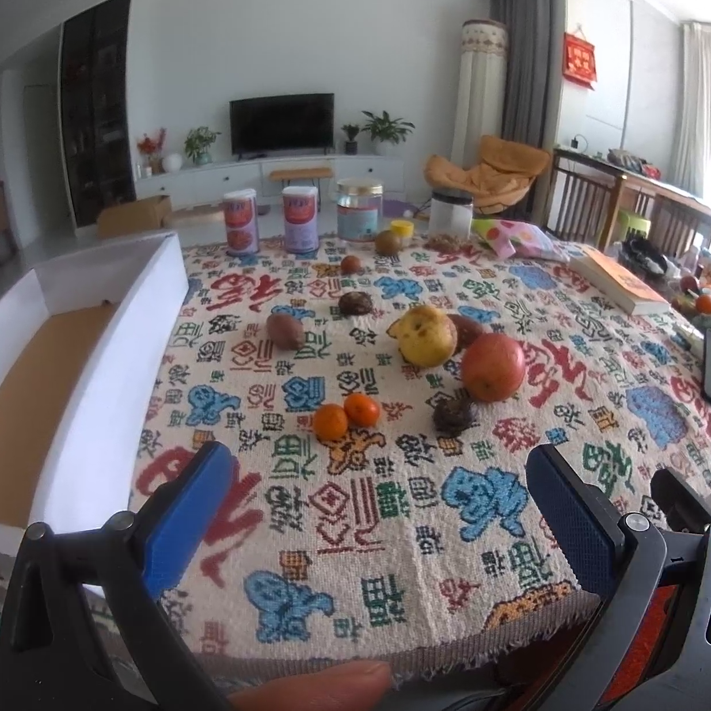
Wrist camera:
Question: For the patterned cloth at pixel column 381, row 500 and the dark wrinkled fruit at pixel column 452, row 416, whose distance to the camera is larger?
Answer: The dark wrinkled fruit

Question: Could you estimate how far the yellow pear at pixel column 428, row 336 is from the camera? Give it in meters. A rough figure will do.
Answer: About 0.36 m

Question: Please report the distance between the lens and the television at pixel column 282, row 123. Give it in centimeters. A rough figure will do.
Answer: About 243 cm

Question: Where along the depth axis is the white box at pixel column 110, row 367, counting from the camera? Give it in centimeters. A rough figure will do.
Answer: About 24 cm

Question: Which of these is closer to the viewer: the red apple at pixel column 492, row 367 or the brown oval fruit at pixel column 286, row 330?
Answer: The red apple

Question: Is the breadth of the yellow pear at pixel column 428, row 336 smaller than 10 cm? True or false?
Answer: True

